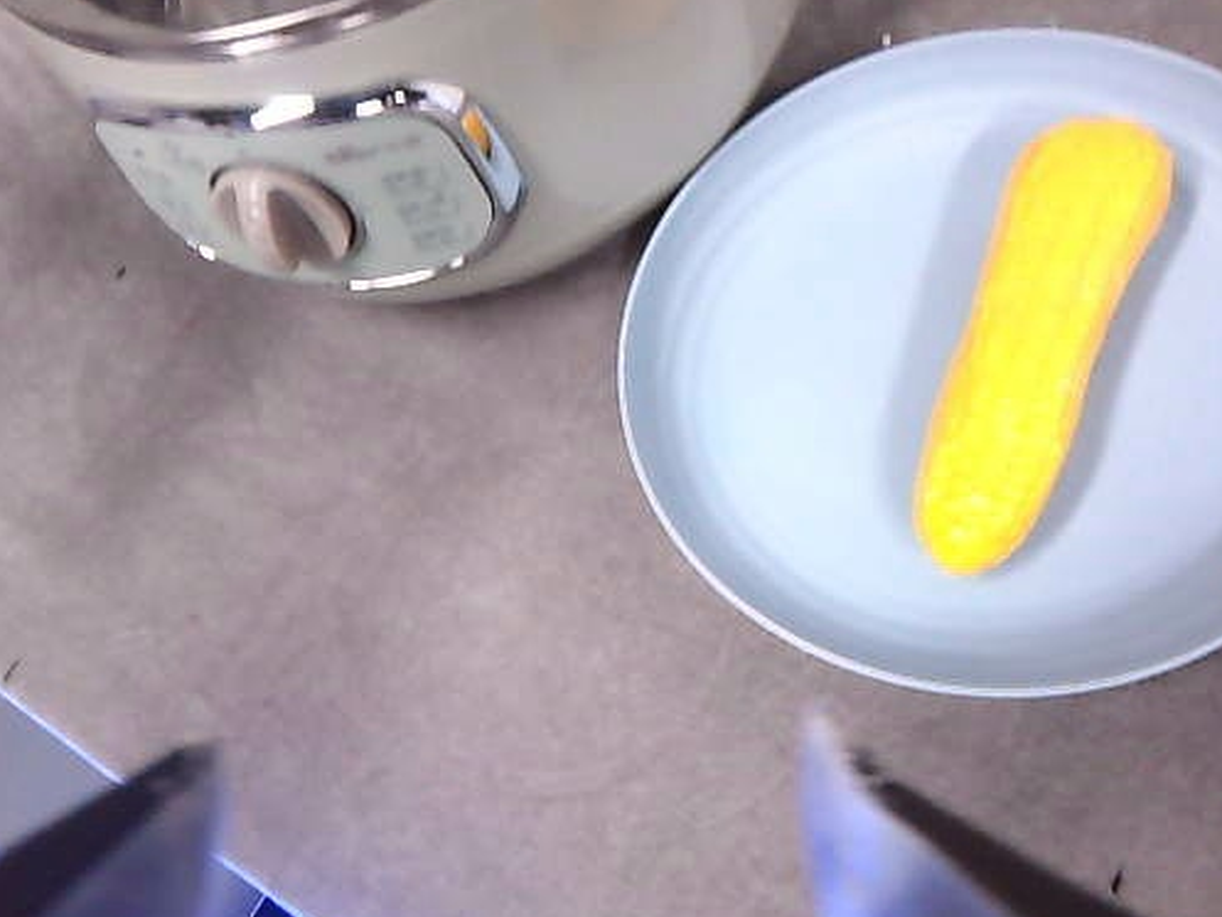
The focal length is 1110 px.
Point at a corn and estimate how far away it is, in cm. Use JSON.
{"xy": [1041, 335], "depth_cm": 28.6}
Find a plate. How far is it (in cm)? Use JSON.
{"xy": [797, 456], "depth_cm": 33.1}
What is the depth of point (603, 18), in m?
0.279
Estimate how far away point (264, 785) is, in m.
0.350
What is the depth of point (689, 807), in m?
0.313
